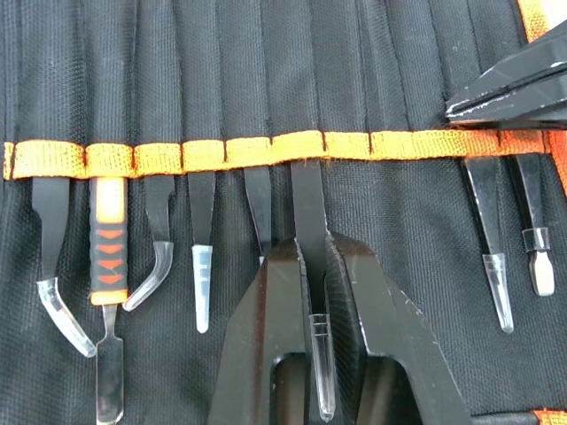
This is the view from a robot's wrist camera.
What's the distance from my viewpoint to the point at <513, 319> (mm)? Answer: About 112mm.
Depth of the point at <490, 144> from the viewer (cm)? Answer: I'd estimate 11.8cm.
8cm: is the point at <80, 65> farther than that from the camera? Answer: yes
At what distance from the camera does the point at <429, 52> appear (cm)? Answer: Approximately 12.4cm.
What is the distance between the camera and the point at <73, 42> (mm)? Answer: I'd say 106mm.
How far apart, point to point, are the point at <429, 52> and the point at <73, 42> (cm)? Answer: About 11.8cm.
